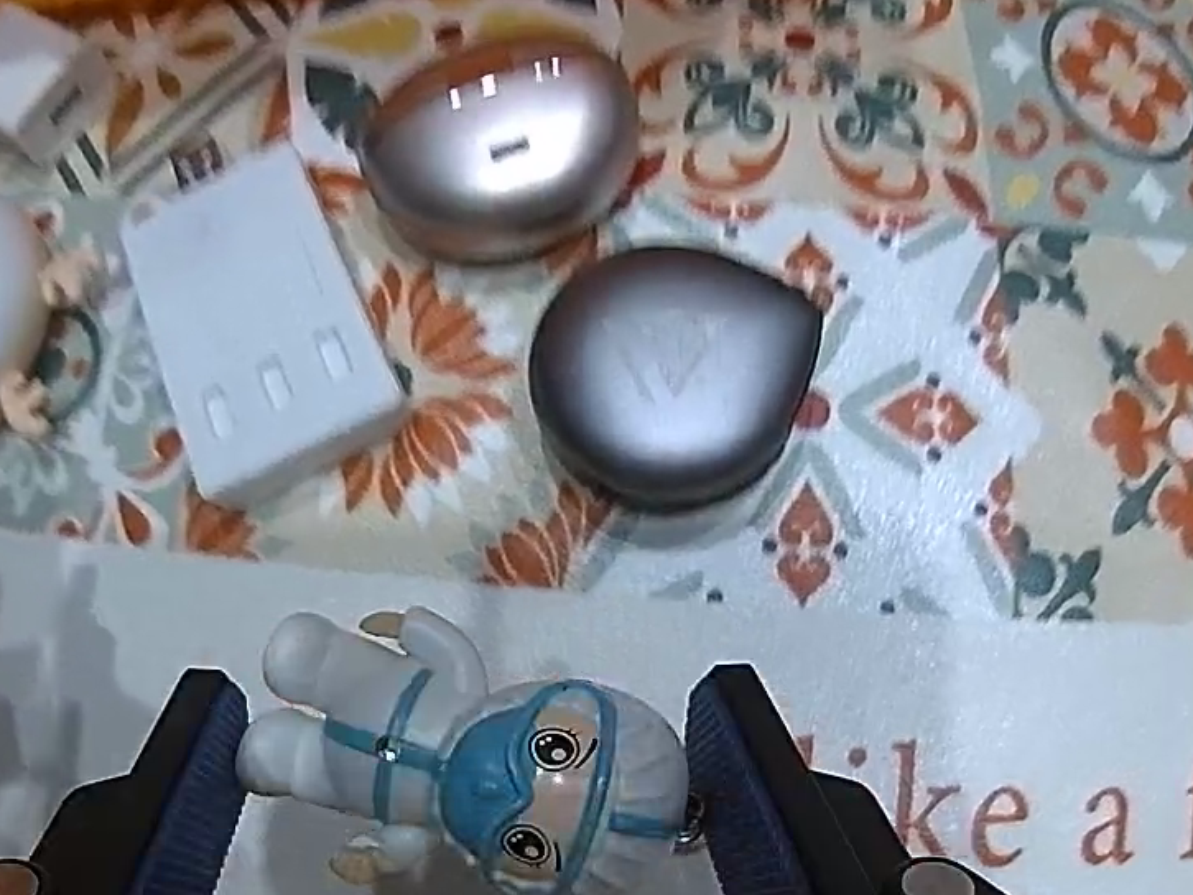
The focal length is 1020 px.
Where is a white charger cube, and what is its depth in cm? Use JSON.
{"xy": [272, 367], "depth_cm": 21.6}
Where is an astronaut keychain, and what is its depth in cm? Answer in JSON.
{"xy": [555, 783], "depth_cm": 9.4}
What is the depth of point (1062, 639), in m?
0.18
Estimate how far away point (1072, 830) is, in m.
0.17
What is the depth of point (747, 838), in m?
0.09
